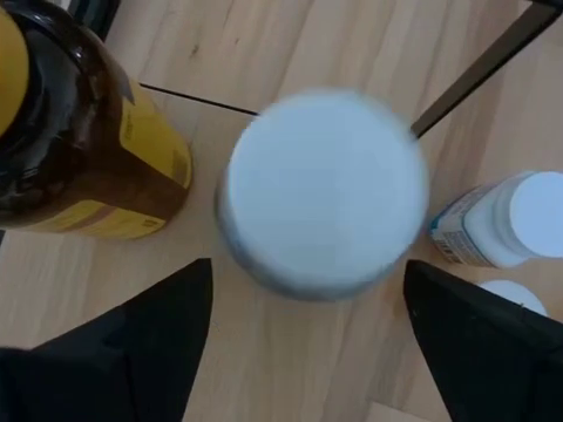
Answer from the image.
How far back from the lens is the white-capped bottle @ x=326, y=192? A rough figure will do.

I'd say 0.09 meters.

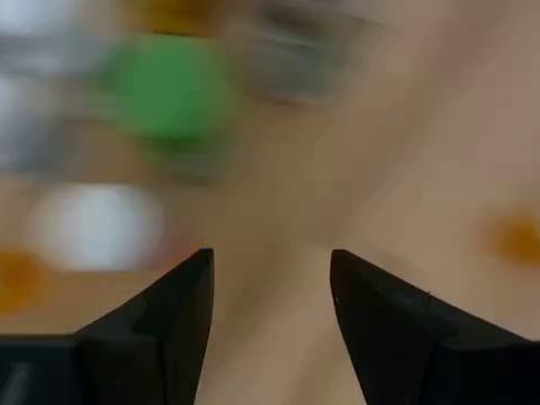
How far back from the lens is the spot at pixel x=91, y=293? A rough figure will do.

I'd say 0.23 meters.

